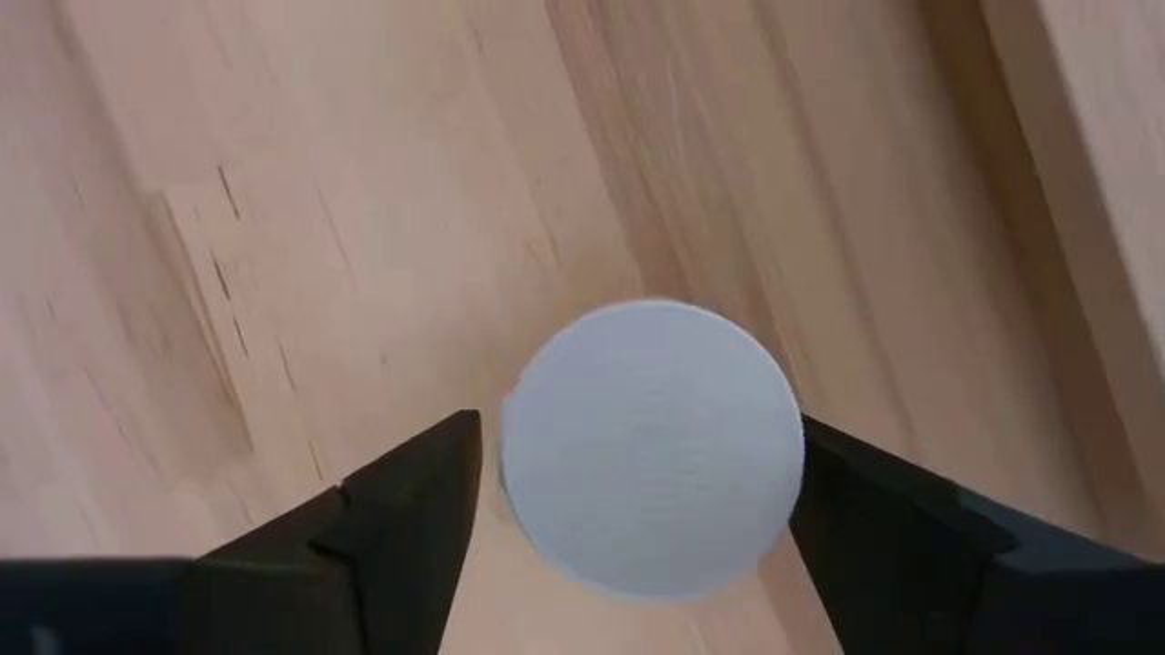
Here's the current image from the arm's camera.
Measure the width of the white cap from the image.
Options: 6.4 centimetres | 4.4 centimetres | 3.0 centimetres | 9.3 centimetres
4.4 centimetres
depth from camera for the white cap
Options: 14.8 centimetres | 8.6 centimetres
8.6 centimetres
